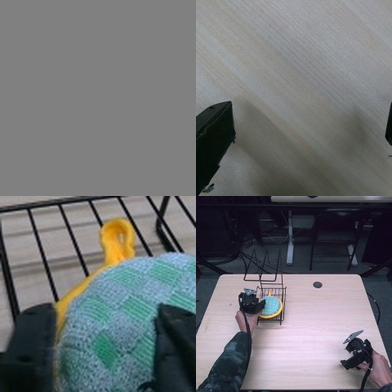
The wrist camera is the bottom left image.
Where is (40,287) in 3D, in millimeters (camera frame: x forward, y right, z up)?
(209, -34, 4)

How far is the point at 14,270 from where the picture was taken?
0.214 meters

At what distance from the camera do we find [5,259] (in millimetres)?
214

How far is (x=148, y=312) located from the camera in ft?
0.357

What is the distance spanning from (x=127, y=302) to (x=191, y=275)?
29 mm

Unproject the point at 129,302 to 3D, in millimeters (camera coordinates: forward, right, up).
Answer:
(112, 9, -3)

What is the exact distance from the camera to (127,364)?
0.095 metres

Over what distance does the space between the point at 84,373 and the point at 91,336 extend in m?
0.011

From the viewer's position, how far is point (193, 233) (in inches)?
9.97

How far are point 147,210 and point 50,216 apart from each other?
0.071 metres

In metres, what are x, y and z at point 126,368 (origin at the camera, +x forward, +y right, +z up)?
(0.094, 0.007, -0.020)

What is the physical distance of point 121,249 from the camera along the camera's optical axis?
171mm

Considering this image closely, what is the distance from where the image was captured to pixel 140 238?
0.242 m

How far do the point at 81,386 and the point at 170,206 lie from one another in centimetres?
20.5

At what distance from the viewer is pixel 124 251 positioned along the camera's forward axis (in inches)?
6.72

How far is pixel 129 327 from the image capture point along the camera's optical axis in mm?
103
